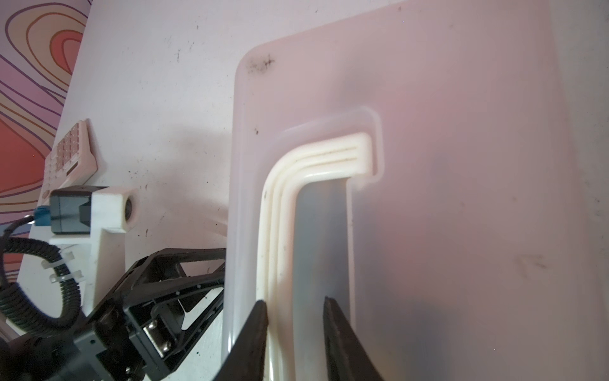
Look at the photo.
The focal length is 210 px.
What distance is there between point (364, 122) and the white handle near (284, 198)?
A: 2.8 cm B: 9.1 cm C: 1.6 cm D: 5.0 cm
D
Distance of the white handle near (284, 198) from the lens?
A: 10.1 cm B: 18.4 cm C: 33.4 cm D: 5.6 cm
A
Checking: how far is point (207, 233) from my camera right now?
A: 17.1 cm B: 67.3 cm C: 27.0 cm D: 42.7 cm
C
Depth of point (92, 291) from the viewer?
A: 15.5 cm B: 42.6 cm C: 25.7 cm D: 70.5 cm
A
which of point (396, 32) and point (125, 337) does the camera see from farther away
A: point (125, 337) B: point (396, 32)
A
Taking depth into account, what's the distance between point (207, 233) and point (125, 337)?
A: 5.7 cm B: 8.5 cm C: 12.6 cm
C
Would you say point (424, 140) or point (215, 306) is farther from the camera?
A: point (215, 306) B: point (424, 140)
A
